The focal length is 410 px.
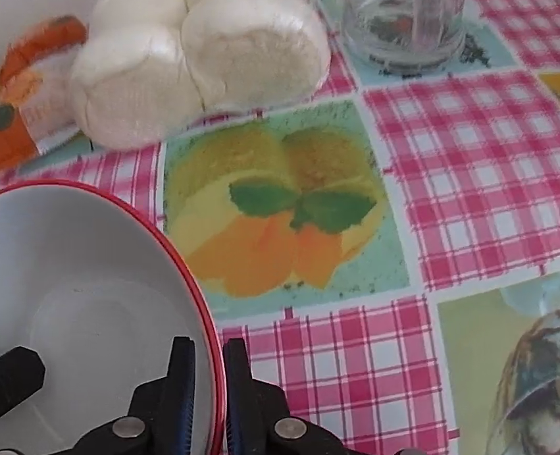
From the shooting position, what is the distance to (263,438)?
0.075 metres

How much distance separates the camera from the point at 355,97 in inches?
8.81

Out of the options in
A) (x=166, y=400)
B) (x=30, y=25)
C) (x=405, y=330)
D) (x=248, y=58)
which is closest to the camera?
(x=166, y=400)

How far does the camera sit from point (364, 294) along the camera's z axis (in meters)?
0.172

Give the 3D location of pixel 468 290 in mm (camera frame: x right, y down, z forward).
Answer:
(85, 26, 164)

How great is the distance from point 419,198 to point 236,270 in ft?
0.308

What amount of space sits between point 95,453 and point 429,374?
0.134m

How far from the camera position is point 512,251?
167 millimetres

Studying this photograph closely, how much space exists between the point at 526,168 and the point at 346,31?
139 mm

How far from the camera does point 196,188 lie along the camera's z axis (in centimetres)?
20.9

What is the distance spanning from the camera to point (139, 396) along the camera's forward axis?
86 millimetres

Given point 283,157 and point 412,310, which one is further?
point 283,157

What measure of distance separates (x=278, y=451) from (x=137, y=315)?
0.085 m

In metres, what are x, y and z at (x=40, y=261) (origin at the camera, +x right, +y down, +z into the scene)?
(-0.088, 0.012, 0.131)

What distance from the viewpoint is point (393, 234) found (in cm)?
18.1

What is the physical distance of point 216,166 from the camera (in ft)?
0.703

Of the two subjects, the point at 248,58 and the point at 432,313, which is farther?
the point at 248,58

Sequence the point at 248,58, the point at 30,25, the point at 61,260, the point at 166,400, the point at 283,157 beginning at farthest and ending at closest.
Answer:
the point at 30,25 → the point at 283,157 → the point at 248,58 → the point at 61,260 → the point at 166,400

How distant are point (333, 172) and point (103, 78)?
0.125 meters

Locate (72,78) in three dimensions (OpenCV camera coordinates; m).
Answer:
(-0.107, -0.082, 0.185)

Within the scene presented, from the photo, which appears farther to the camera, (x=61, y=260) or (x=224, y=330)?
(x=224, y=330)

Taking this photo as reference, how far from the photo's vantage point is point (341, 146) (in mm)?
207

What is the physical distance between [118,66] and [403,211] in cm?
15.4
